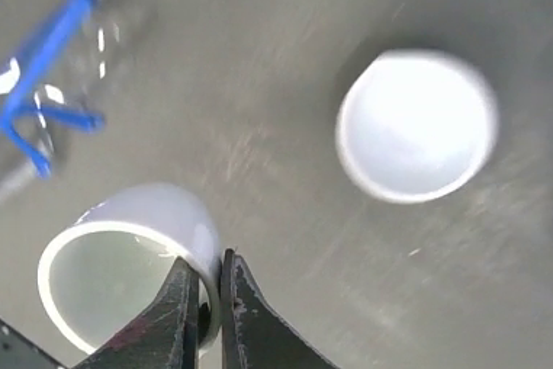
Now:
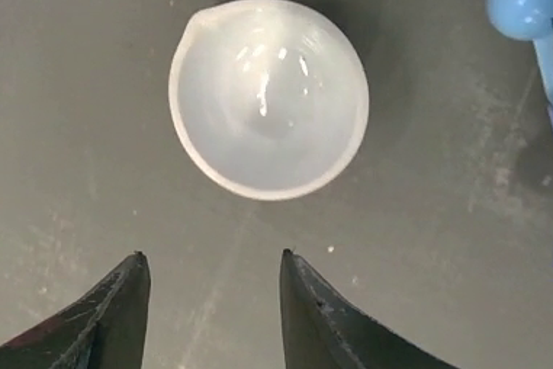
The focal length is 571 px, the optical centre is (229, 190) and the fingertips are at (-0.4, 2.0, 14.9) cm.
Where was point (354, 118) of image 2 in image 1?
[471, 158]
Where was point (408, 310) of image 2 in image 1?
[462, 308]
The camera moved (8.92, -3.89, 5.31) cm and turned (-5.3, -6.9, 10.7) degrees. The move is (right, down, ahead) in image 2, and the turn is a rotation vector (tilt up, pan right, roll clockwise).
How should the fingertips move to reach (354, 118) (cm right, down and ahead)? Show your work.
In image 1: (471, 158)
Lens distortion: small
Without the rotation = (471, 158) rotated by (5.3, 6.9, -10.7) degrees = (544, 47)
Disparity in x = 544 - 354 = 190 px
Pixels from centre = 544 - 229 = 315 px
Depth = (focal length × move right - pixels from centre × move ahead) / disparity = (571 × 8.92 - 315 × 5.31) / 190 = (5093.32 - 1672.65) / 190 = 3420.67 / 190 = 18.0 cm
Right of the camera = (x - centre x) × depth / focal length = (354 - 229) × 18.0 / 571 = 3.9 cm
Down from the camera = (y - centre y) × depth / focal length = (118 - 190) × 18.0 / 571 = -2.3 cm
From the fingertips = (right, down, depth) - fingertips = (3.9, -2.3, 18.0) - (-0.4, 2.0, 14.9) = (4.3, -4.3, 3.1) cm
Between the fingers? no
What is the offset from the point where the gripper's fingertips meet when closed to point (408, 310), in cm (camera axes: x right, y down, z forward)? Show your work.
In image 1: (462, 308)
Lens distortion: small
Without the rotation = (462, 308) rotated by (5.3, 6.9, -10.7) degrees = (557, 206)
Disparity in x = 557 - 408 = 149 px
Pixels from centre = 557 - 229 = 328 px
Depth = (focal length × move right - pixels from centre × move ahead) / disparity = (571 × 8.92 - 328 × 5.31) / 149 = (5093.32 - 1741.68) / 149 = 3351.64 / 149 = 22.5 cm
Right of the camera = (x - centre x) × depth / focal length = (408 - 229) × 22.5 / 571 = 7.1 cm
Down from the camera = (y - centre y) × depth / focal length = (310 - 190) × 22.5 / 571 = 4.7 cm
From the fingertips = (right, down, depth) - fingertips = (7.1, 4.7, 22.5) - (-0.4, 2.0, 14.9) = (7.5, 2.7, 7.6) cm
Between the fingers? no
